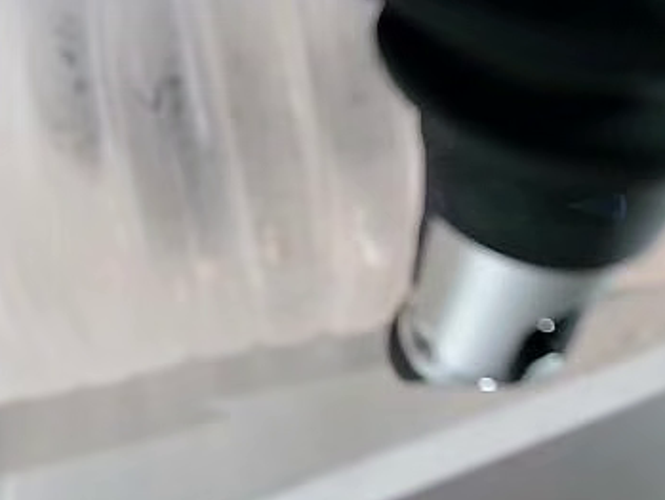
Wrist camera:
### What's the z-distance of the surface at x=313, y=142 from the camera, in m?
Maybe 0.085 m.

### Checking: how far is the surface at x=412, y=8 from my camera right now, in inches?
2.9 in from the camera.

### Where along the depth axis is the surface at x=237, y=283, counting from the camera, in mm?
It's about 97 mm away.

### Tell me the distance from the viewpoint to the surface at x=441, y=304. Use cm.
Approximately 9.1 cm.

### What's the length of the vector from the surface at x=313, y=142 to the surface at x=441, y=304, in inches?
Looks like 1.2 in.

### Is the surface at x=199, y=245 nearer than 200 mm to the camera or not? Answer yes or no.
Yes.

